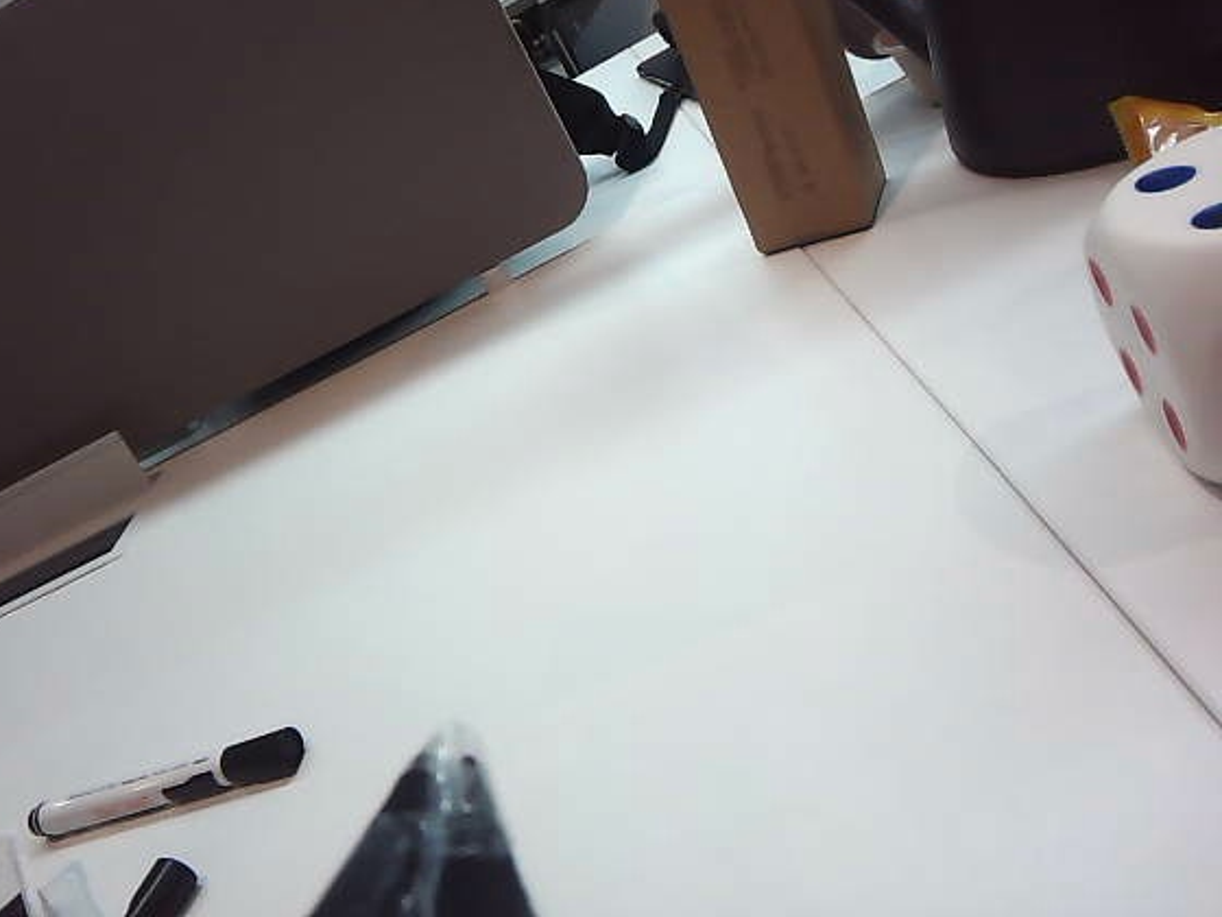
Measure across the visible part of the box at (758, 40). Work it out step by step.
Physical size ~ 8.2 cm
Endpoints: (690, 67), (830, 12)
Size in pixels = sqrt((830 - 690)**2 + (67 - 12)**2) = 150 px
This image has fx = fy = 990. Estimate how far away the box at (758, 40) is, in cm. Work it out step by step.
Distance = focal length * physical size / size in pixels = 990 * 8.2 / 150 = 54.1 cm
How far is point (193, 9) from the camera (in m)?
0.700
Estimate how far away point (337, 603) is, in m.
0.505
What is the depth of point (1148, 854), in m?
0.224
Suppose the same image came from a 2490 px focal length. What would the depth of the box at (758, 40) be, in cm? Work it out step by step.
Distance = focal length * physical size / size in pixels = 2490 * 8.2 / 150 = 136.1 cm
